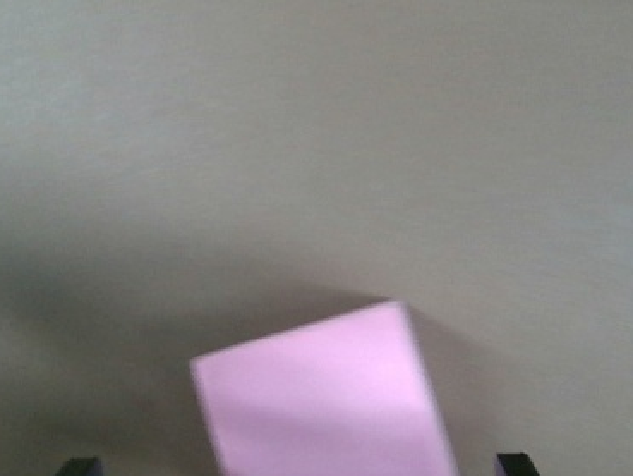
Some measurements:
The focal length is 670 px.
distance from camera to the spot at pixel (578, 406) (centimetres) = 22.5
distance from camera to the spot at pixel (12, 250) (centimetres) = 26.0
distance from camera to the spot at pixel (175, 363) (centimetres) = 24.8
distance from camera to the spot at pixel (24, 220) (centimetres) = 26.0
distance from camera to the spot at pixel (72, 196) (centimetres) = 25.8
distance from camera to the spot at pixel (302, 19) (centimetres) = 24.8
